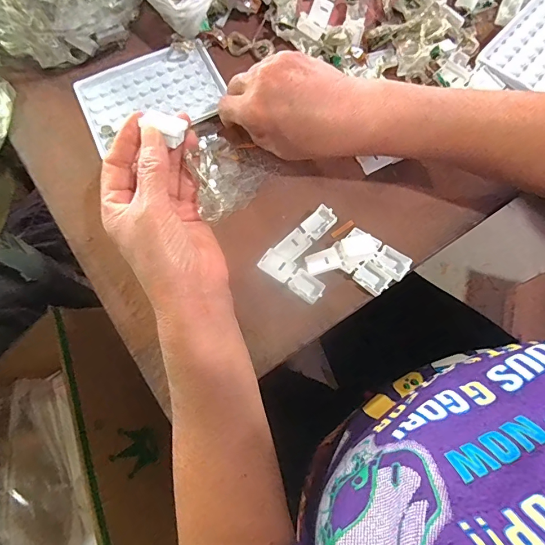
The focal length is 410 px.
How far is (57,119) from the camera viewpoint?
0.387 m

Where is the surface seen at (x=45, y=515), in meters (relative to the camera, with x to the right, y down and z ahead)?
(-0.398, 0.427, 0.717)

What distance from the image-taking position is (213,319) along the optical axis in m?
0.267

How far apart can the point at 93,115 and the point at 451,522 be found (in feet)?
1.359

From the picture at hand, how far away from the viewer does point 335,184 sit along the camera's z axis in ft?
1.160

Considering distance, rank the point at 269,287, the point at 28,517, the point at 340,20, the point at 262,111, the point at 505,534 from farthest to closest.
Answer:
the point at 28,517 → the point at 340,20 → the point at 269,287 → the point at 262,111 → the point at 505,534

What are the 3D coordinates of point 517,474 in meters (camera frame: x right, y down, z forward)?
(0.122, 0.101, 0.203)

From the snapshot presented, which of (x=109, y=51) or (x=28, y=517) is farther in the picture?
(x=28, y=517)

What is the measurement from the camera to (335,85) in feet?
0.955

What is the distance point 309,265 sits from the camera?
0.327 m

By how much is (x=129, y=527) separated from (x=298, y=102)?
1.757 feet

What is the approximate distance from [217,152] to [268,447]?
252 millimetres

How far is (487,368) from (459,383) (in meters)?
0.023

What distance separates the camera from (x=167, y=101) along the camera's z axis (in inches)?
15.31

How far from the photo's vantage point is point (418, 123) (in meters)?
0.282

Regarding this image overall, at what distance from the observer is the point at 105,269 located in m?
0.348

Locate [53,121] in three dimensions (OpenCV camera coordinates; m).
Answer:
(-0.208, -0.144, 0.388)

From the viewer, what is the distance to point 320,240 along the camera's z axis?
0.342m

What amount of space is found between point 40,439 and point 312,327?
693 millimetres

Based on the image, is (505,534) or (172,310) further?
(172,310)

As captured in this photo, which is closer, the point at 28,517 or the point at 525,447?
the point at 525,447

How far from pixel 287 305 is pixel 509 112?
0.206 meters

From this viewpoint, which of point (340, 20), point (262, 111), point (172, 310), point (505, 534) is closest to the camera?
point (505, 534)
